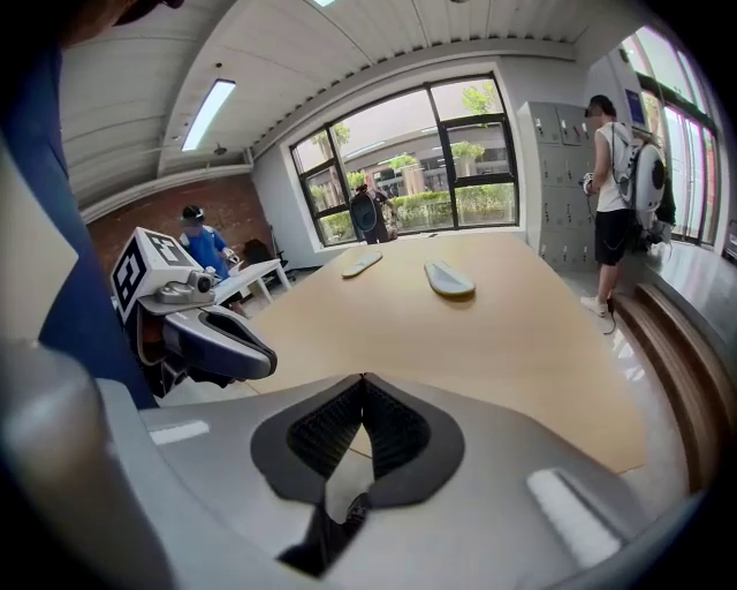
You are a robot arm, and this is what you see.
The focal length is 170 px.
Q: Is the distance from the camera to the surface at (x=506, y=225) greater than the distance to the surface at (x=410, y=218)?
A: No.
Q: whats closer to the camera the surface at (x=290, y=228) or the surface at (x=439, y=145)
A: The surface at (x=439, y=145).
Q: Check the photo: how much farther is the surface at (x=335, y=129) than the surface at (x=448, y=274)? Report lengths in feet.
A: About 5.8 ft.
Q: From the camera, how far is the surface at (x=372, y=222)? Report lengths in feet.
A: About 6.6 ft.
